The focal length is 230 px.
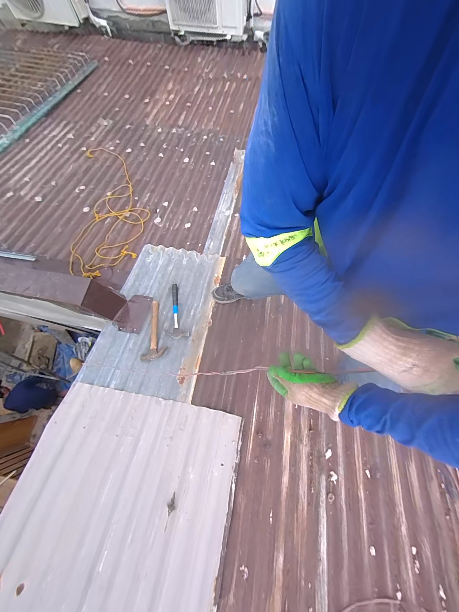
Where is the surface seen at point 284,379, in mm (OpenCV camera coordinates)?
(109, 144, 448)

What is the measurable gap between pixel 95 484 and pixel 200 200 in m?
1.80

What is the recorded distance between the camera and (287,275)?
316mm

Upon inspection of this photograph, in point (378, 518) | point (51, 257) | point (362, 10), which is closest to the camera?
point (362, 10)

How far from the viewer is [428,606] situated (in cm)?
77.5

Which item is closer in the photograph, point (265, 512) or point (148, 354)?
point (265, 512)

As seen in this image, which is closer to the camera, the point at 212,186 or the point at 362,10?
the point at 362,10

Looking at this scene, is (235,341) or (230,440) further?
(235,341)

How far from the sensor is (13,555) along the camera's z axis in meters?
0.79

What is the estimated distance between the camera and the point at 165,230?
1.64m

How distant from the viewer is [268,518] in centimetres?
86.7

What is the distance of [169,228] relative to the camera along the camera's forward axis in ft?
5.42

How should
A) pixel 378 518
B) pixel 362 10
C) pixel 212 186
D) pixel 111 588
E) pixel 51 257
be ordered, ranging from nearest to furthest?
1. pixel 362 10
2. pixel 111 588
3. pixel 378 518
4. pixel 51 257
5. pixel 212 186

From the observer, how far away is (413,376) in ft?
0.95

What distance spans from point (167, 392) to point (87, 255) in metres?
1.06

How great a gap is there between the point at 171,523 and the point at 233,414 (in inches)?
17.15

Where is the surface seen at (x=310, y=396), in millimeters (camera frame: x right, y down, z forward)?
(144, 161, 403)

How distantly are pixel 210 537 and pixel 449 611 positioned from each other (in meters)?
0.84

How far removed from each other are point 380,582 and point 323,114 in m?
1.36

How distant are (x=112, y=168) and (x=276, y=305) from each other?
6.049 feet

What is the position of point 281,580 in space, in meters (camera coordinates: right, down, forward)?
(0.180, 0.947, 0.782)

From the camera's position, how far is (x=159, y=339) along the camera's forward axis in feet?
3.87

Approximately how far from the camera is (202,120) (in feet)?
7.58
